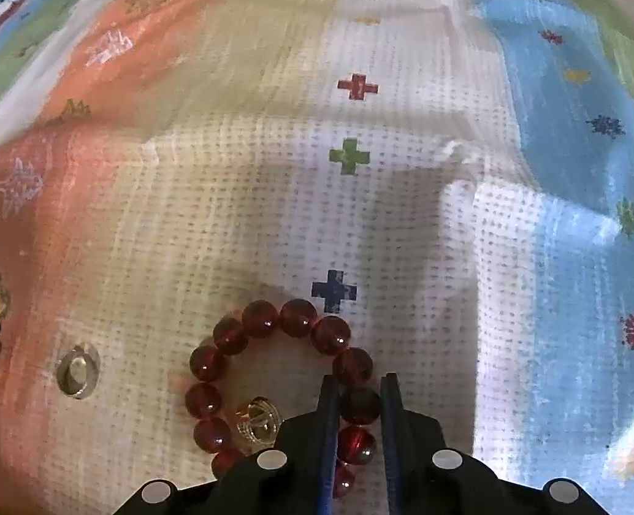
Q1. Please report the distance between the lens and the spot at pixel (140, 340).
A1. 13.8 cm

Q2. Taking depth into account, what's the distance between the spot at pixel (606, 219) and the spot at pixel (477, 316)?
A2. 9.0 cm

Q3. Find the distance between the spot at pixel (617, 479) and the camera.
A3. 9.9 cm

